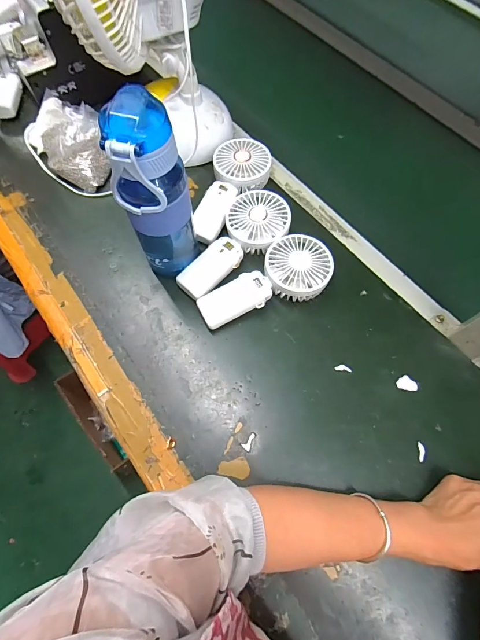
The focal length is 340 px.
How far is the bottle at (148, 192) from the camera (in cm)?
38.1
